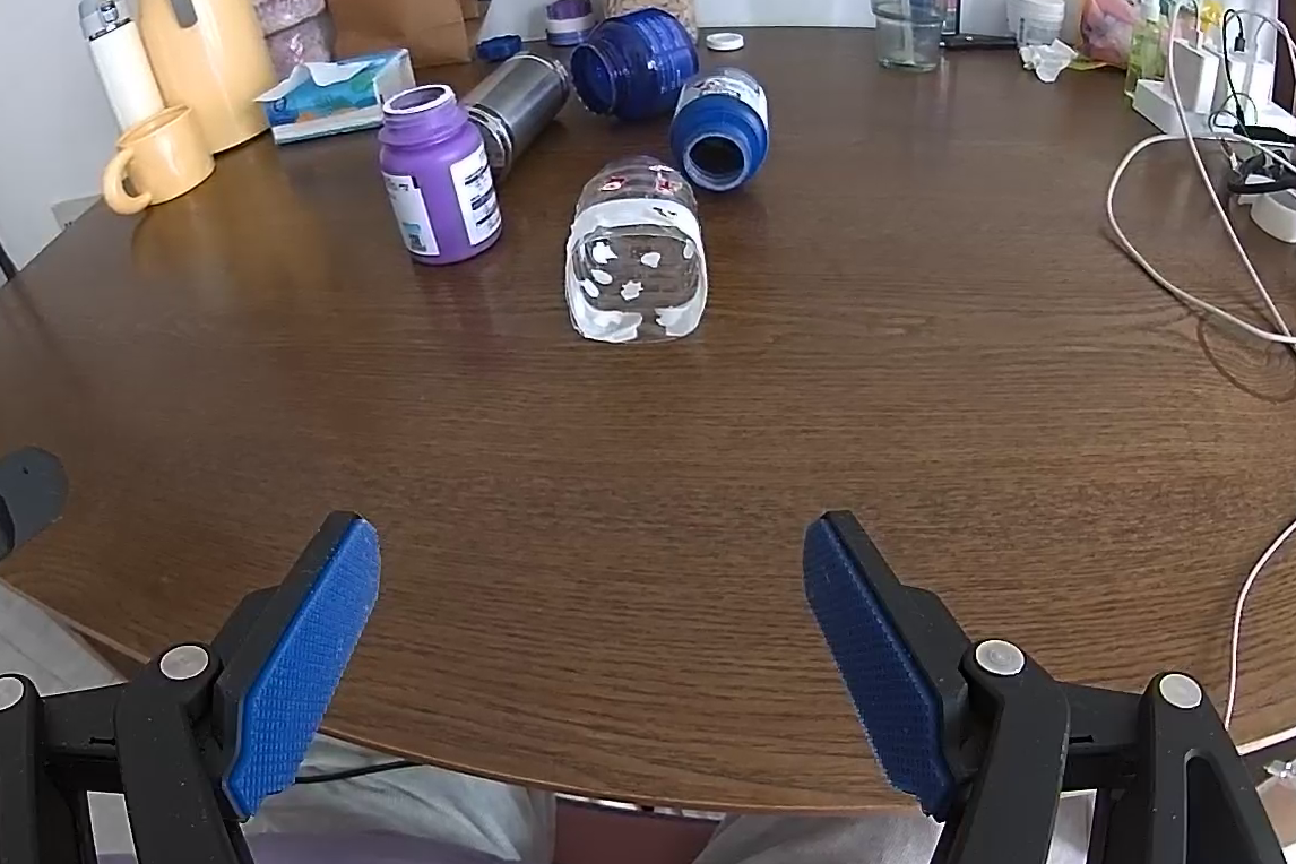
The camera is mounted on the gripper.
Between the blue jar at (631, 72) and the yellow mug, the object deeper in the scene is the yellow mug.
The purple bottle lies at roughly 37.3 centimeters from the camera.
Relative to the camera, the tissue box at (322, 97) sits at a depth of 61.6 centimeters.
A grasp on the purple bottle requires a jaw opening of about 6.1 centimeters.
